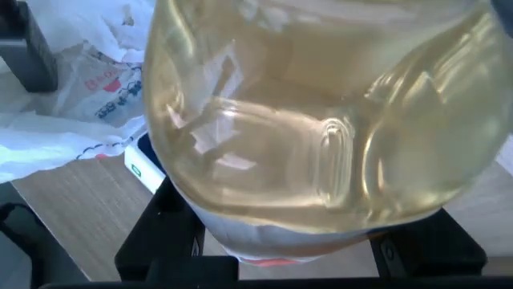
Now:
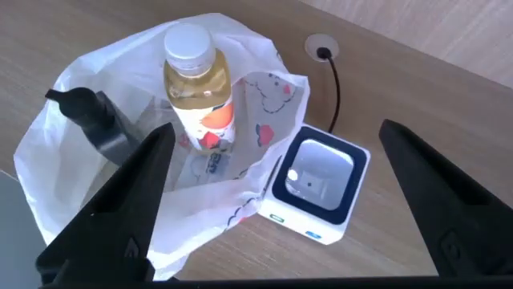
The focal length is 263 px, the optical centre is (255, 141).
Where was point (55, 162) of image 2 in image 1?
out of view
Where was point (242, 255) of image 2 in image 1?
[93, 195]
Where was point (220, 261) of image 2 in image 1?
[71, 193]
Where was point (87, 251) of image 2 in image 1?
on the gripper
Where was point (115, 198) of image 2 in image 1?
on the gripper
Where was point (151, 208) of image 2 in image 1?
on the gripper
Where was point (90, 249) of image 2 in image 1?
on the gripper
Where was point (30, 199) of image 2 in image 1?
out of view
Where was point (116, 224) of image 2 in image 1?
on the gripper
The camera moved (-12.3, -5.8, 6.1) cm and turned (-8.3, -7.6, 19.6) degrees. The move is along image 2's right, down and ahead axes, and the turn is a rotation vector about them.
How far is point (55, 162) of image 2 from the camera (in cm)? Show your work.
Same point in image 1: out of view, so can't triangulate
Depth ≈ 29.6 cm
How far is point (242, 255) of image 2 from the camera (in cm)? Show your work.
Same point in image 1: (93, 195)
Lens distortion: small
With the camera's turn undone = (93, 195) rotated by (8.3, 7.6, -19.6) degrees = (159, 195)
Parallax in x = 159 - 242 = -83 px
Pixels from centre = 159 - 255 = -96 px
Depth = (focal length × move right - pixels from centre × move ahead) / parallax = (263 × (-12.3) - (-96) × 6.1) / (-83) = (-3234.9 - (-585.6)) / (-83) = -2649.3 / (-83) = 31.9 cm
